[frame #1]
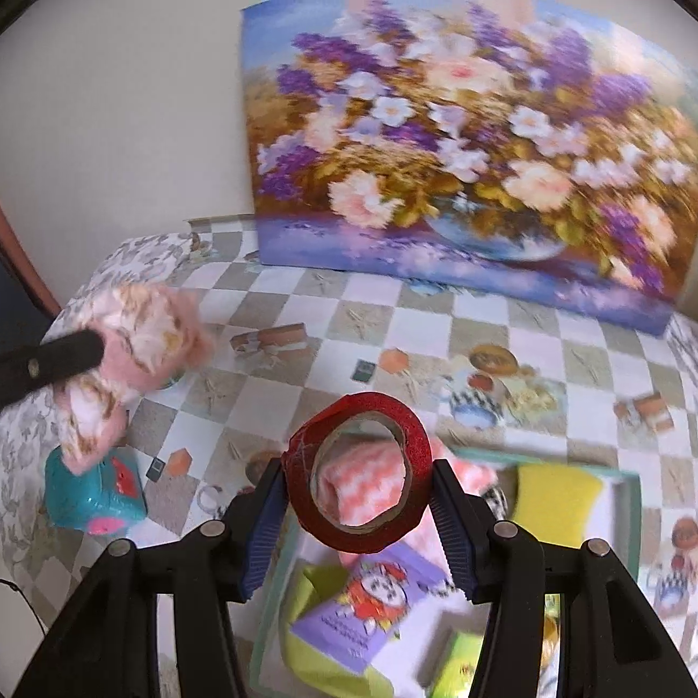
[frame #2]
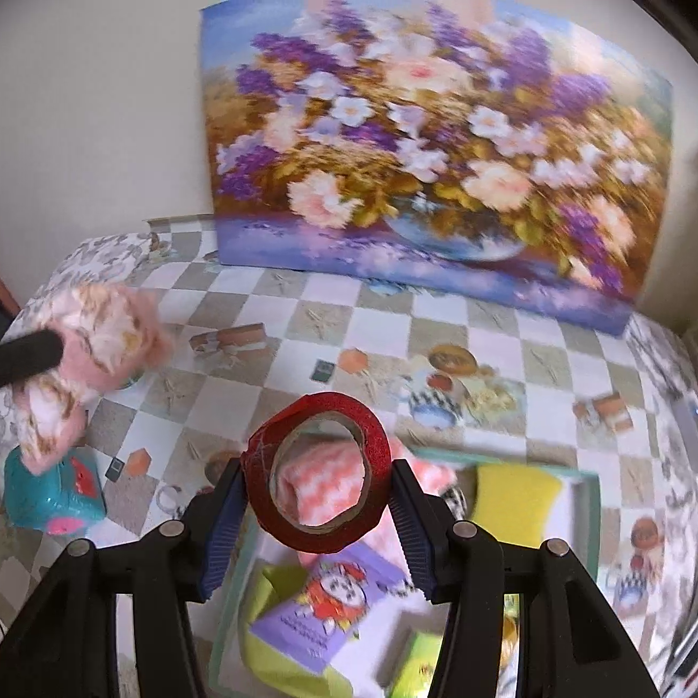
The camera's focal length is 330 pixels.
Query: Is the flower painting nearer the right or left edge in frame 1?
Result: right
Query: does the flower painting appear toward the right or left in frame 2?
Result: right
